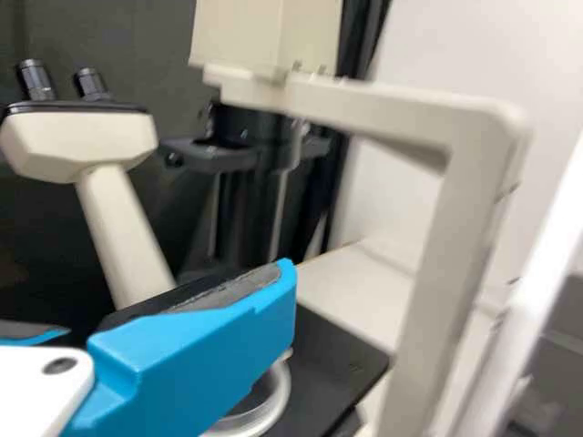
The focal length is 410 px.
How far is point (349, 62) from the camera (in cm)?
97.2
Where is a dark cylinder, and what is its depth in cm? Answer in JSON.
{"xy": [37, 86], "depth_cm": 38.4}
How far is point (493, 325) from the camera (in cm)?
78.3
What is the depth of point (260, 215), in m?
0.26
